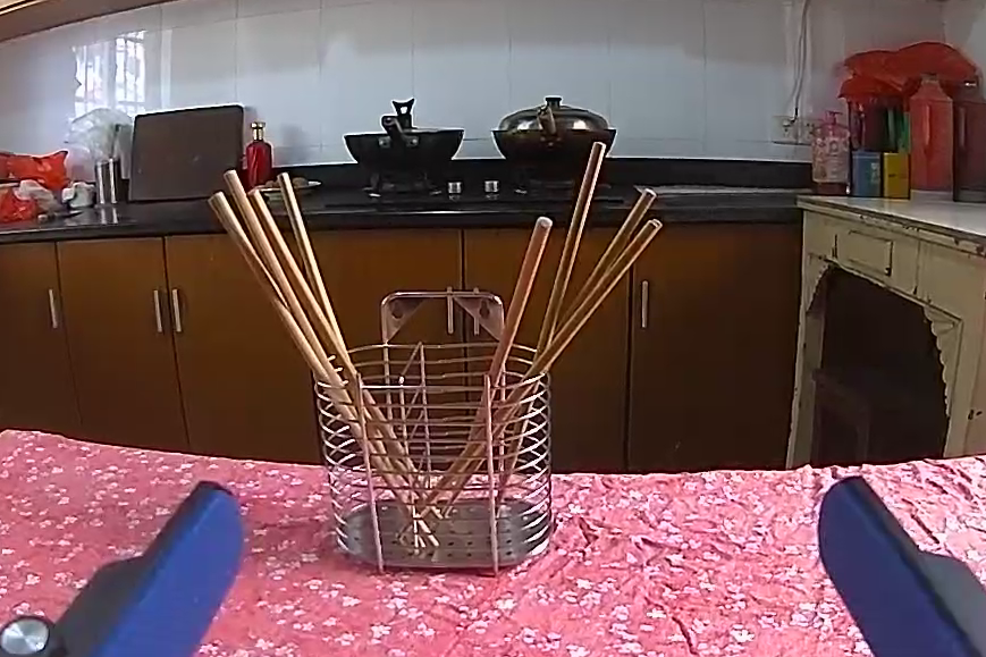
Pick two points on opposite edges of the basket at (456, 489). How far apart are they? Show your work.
Physical size ≈ 14.8 cm
Edge pixels: (320, 435), (549, 429)
Size in the image = √((549 − 320)² + (435 − 429)²) = 229 px
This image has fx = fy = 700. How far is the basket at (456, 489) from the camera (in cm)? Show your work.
Distance from the camera = focal length × physical size / size in the image = 700 × 14.8 / 229 = 45.2 cm
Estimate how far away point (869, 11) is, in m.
1.893
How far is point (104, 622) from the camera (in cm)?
6.9
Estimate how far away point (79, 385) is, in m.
1.580
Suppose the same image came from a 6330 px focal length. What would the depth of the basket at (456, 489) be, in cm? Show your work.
Distance from the camera = focal length × physical size / size in the image = 6330 × 14.8 / 229 = 409.1 cm
